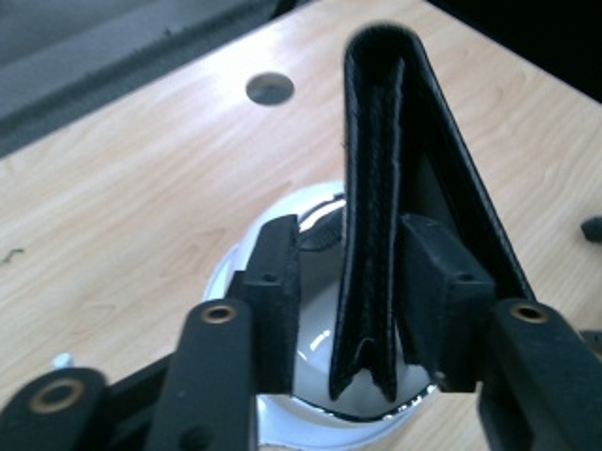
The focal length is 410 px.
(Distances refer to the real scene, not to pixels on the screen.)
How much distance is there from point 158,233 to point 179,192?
0.138 ft

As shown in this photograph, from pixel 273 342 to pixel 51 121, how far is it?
52.72 inches

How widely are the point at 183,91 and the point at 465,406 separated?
374 millimetres

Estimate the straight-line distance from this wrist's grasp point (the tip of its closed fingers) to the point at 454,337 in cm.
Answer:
4.2

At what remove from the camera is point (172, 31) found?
139.3cm

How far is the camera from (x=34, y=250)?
0.318 m

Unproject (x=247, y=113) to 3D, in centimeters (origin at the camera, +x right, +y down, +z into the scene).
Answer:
(-5.2, -11.0, 40.0)

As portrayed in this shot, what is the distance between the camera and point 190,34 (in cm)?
139.2

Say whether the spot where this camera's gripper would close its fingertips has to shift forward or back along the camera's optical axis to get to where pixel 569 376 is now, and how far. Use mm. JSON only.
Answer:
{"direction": "back", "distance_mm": 56}

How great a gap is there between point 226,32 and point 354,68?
1.483 m

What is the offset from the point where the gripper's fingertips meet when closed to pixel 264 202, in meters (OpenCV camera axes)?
(-0.043, -0.027, 0.236)

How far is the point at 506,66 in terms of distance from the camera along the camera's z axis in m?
0.450

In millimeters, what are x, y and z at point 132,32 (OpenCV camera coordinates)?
(-570, -654, 1379)

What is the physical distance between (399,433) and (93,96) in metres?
1.293

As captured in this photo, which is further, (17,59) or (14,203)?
(17,59)

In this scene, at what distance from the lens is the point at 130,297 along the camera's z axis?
0.988ft

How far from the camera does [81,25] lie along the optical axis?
1.388 m

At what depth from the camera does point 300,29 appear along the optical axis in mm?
472

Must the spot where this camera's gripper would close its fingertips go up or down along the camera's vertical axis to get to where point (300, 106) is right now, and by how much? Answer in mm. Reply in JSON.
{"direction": "up", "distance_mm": 126}

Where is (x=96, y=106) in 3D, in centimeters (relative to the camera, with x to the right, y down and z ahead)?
(-60.5, -35.5, 121.0)

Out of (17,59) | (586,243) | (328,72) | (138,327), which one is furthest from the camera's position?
(17,59)

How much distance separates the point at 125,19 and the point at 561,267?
1.558 m

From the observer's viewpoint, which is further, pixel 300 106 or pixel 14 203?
pixel 300 106

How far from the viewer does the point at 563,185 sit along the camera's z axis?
36.7 centimetres

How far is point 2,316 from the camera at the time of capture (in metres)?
0.292

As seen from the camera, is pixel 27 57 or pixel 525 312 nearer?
pixel 525 312

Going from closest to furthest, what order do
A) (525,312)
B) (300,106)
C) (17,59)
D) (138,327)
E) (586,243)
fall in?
(525,312) → (138,327) → (586,243) → (300,106) → (17,59)
